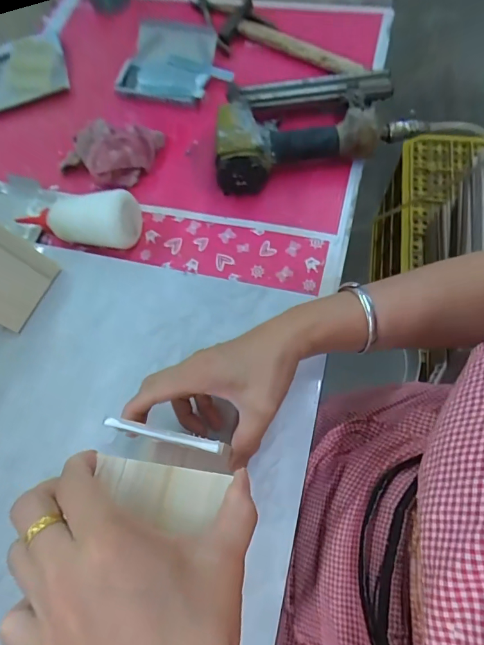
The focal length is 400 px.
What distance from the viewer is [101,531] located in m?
0.188

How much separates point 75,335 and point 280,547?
290 millimetres

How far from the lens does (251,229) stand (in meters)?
0.480

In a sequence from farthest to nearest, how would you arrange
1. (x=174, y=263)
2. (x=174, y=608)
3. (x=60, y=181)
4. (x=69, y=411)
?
(x=60, y=181) > (x=174, y=263) > (x=69, y=411) > (x=174, y=608)

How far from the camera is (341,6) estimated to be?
0.617 meters

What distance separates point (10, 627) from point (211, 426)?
0.201 meters

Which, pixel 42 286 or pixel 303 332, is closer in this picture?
pixel 303 332

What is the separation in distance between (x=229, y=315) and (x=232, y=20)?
498 mm

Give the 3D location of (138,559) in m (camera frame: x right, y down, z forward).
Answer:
(-0.047, 0.108, 0.181)

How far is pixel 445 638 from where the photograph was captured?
7.03 inches

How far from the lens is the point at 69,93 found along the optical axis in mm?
601

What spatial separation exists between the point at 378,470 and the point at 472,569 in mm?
204

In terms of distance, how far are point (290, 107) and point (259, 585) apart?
537mm

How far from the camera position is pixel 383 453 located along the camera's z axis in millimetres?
384

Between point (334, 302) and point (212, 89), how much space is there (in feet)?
1.342

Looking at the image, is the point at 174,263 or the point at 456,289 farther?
the point at 174,263

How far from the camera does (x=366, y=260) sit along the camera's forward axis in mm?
1143

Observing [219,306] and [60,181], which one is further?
[60,181]

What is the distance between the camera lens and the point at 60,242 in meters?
0.493

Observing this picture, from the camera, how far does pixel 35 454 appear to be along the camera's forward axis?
396 mm

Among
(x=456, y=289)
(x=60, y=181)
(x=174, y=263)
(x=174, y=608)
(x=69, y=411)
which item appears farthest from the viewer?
(x=60, y=181)

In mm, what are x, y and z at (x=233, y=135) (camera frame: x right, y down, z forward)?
(-9, -215, 457)

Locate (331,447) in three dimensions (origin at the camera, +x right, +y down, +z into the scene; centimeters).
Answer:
(10.0, 13.9, 44.3)
